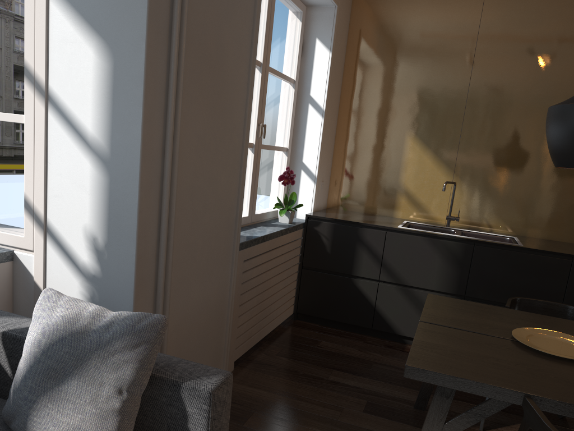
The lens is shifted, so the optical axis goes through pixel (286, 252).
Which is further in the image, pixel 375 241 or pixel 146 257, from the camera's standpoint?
pixel 375 241

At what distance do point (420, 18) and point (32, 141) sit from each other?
3.31 meters

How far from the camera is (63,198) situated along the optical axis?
79.6 inches

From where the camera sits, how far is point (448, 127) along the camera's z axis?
4128 mm

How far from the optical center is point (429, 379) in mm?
1705

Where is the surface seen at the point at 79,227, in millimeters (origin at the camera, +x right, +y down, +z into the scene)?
(-845, -105, 2016)

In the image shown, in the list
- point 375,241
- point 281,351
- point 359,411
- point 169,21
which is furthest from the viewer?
point 375,241

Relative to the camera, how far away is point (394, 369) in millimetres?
3350

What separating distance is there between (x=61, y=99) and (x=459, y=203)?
325 centimetres

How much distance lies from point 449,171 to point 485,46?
100cm

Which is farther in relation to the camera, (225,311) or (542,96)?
(542,96)

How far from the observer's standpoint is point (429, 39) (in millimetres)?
4072

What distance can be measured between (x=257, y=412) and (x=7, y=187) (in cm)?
4753

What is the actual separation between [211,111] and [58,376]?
4.49ft

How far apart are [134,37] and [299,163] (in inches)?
95.0

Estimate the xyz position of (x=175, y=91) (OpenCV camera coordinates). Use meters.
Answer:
(-0.44, -0.63, 1.94)

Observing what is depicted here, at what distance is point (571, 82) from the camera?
3786mm

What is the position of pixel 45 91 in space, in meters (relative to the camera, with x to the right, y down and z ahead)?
(-0.95, -0.64, 1.96)

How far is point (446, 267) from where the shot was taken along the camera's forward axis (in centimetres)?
363

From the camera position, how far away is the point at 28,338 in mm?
1530

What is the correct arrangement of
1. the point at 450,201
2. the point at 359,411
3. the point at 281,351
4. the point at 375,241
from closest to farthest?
the point at 359,411 < the point at 281,351 < the point at 375,241 < the point at 450,201

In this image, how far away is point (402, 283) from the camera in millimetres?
3751

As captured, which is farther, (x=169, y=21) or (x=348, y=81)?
(x=348, y=81)
